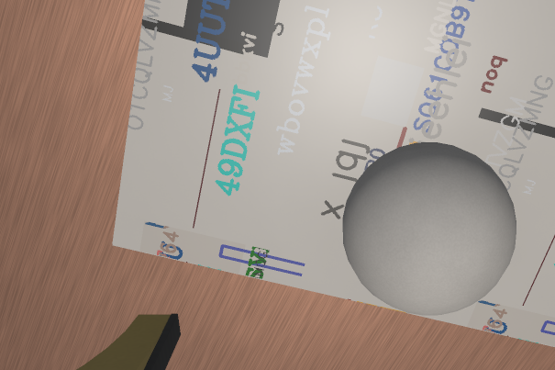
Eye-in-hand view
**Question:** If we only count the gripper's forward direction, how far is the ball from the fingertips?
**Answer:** 9.9 centimeters

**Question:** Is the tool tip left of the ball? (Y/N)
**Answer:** Y

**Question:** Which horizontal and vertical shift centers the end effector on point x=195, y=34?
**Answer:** 8.0 centimeters left; 3.6 centimeters up

